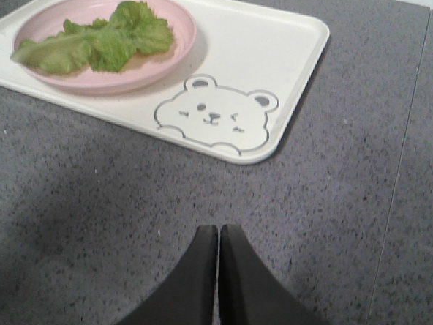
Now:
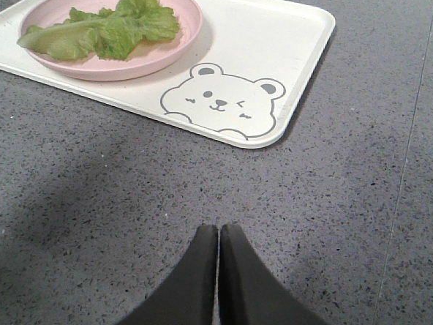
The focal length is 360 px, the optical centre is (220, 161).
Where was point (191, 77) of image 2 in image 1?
[185, 89]
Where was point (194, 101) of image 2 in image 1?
[187, 114]
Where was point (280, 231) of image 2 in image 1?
[272, 247]
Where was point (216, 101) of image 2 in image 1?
[210, 114]
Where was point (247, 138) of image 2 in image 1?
[240, 152]
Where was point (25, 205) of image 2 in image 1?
[19, 222]
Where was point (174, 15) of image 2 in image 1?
[168, 26]
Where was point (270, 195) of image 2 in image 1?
[262, 211]
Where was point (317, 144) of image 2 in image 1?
[309, 158]
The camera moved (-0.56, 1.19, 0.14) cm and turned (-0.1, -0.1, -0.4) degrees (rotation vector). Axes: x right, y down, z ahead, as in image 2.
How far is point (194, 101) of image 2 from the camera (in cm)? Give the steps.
In image 1: (187, 114)
Lens distortion: small
With the camera's turn undone = (187, 114) rotated by (0.1, 0.1, 0.4) degrees = (188, 113)
Parallax in y = 113 - 101 = 12 px
Pixels from centre = 113 - 161 = -48 px
Depth = (focal length * move down - pixels from centre * move ahead) / parallax = (360 * 1.19 - (-48) * 0.14) / 12 = (428.4 - (-6.72)) / 12 = 435.12 / 12 = 36.3 cm
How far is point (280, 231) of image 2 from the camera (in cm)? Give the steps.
In image 1: (272, 247)
Lens distortion: small
With the camera's turn undone = (272, 247) rotated by (0.1, 0.1, 0.4) degrees = (272, 247)
Parallax in y = 247 - 231 = 16 px
Pixels from centre = 247 - 161 = 86 px
Depth = (focal length * move down - pixels from centre * move ahead) / parallax = (360 * 1.19 - 86 * 0.14) / 16 = (428.4 - 12.04) / 16 = 416.36 / 16 = 26.0 cm
